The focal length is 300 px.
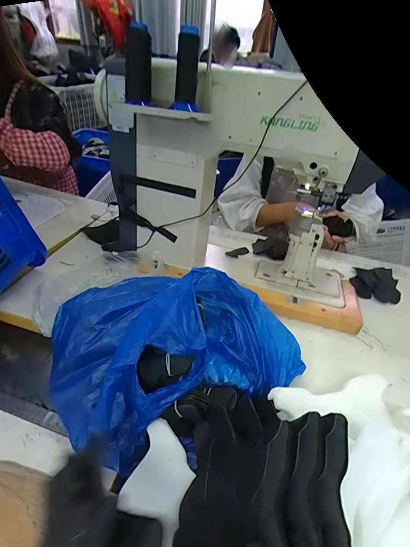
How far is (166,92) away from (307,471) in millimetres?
667

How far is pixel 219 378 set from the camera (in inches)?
21.32

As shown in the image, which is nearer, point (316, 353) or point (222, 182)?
point (316, 353)

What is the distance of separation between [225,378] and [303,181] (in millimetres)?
439

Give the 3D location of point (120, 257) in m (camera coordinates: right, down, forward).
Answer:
(-0.183, -0.035, 0.660)

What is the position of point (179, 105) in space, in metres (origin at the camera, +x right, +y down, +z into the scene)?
(-0.046, -0.303, 0.546)

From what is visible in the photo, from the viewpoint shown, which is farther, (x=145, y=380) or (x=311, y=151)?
(x=311, y=151)

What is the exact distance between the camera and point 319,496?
31.6cm

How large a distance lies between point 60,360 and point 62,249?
0.403 meters

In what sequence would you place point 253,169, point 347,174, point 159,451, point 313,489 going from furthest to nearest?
point 253,169, point 347,174, point 159,451, point 313,489

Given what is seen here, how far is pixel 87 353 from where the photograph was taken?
0.509 m

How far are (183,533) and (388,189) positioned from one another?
91.94 inches

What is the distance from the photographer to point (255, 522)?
0.298m

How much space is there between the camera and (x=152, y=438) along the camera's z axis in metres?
0.464

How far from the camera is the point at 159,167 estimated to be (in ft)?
2.173

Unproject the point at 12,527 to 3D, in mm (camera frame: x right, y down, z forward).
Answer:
(-265, 349, 417)

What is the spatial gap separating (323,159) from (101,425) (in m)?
0.596

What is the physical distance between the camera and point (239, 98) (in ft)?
1.814

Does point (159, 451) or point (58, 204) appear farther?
point (58, 204)

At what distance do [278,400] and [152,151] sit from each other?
21.16 inches

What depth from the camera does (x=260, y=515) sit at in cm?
30.0

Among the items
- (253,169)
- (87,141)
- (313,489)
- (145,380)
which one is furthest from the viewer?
(87,141)

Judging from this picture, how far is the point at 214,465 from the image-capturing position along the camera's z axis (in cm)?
42.2
